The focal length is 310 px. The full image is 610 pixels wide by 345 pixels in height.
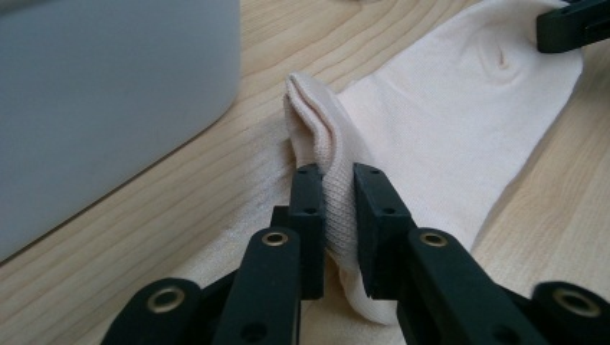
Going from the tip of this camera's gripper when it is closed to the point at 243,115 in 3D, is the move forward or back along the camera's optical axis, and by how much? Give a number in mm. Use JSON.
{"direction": "forward", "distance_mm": 36}

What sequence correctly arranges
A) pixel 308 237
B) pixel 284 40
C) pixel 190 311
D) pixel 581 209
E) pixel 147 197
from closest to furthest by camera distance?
pixel 190 311
pixel 308 237
pixel 147 197
pixel 581 209
pixel 284 40

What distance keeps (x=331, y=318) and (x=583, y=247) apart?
11.6 centimetres

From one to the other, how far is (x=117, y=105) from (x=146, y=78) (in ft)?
0.039

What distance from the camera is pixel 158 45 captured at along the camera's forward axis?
0.294 ft

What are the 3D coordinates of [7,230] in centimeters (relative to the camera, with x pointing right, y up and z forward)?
(-9.0, -1.8, 9.4)

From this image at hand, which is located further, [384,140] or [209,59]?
[384,140]

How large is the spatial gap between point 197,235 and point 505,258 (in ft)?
0.405

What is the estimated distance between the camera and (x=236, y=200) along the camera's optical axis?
4.97 inches

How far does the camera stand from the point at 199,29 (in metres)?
0.097

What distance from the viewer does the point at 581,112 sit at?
0.591 feet

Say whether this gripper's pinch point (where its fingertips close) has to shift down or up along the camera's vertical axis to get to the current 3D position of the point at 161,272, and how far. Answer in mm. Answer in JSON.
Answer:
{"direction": "down", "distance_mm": 27}

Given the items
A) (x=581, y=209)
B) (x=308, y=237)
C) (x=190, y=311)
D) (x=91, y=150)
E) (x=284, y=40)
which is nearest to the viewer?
(x=190, y=311)

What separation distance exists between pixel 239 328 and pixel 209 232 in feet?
0.244

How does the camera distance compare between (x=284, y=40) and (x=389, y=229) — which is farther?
(x=284, y=40)

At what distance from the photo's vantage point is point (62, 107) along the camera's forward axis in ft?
0.262

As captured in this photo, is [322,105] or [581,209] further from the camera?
[581,209]

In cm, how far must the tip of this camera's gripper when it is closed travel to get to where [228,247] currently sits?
4.3

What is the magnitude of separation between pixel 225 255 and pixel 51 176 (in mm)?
59

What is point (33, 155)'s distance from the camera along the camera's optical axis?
0.083 metres

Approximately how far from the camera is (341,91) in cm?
15.2

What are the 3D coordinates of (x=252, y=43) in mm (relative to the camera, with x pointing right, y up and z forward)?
(-30, 74, 178)

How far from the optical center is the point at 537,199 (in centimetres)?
14.4

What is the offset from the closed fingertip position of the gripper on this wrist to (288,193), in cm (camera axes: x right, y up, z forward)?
(-1.7, -0.1, 1.7)

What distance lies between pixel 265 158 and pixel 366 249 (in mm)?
71

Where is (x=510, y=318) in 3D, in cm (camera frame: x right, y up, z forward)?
(3.2, -2.3, 4.8)

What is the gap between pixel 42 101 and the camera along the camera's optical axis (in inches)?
2.94
